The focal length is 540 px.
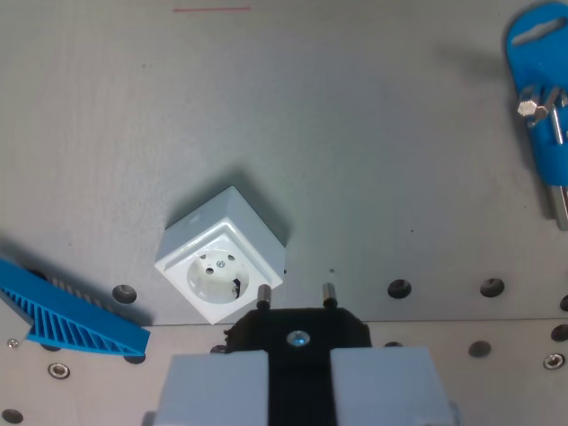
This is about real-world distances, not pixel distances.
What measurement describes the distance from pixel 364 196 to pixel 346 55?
0.096 metres

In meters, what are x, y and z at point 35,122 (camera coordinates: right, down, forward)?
(-0.158, -0.057, 0.354)

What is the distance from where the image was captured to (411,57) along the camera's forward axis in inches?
13.20

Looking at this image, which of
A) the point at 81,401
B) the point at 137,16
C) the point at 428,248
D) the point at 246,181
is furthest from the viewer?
the point at 81,401

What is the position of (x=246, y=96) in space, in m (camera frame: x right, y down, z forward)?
(-0.023, -0.073, 0.345)

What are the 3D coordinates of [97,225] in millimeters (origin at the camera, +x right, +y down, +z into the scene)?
(-131, 8, 389)

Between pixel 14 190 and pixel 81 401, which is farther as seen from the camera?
pixel 81 401

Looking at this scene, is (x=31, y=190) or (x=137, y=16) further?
(x=31, y=190)

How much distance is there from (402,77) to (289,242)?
0.447 ft

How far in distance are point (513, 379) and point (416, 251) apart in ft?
0.514

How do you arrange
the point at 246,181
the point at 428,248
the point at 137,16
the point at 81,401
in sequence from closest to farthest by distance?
the point at 137,16 < the point at 246,181 < the point at 428,248 < the point at 81,401

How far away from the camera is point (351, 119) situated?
35.3cm

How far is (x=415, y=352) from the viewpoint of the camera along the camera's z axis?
4.22 inches

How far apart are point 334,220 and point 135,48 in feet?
0.561

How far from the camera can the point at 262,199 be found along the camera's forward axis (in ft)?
1.243

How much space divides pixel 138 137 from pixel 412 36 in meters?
0.182

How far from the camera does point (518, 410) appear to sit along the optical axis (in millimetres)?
473

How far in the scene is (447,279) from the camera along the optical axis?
1.348 feet

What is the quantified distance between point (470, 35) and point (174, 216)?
22.3 cm

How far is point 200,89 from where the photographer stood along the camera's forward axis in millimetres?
343

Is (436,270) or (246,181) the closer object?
(246,181)

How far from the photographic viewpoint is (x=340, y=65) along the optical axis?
0.337 meters

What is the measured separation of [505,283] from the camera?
1.355ft
